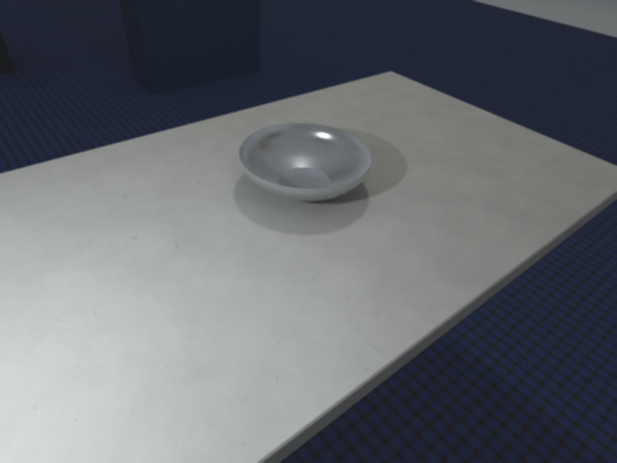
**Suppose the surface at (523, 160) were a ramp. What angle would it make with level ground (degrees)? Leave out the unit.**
0

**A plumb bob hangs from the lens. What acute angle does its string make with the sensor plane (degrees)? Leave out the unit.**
39

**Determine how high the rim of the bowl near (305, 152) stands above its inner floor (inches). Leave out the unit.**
2.0

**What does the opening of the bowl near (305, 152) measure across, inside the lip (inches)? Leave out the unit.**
7.6

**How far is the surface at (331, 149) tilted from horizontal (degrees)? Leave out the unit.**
37

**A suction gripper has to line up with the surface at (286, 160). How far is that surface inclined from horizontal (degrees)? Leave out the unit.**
24

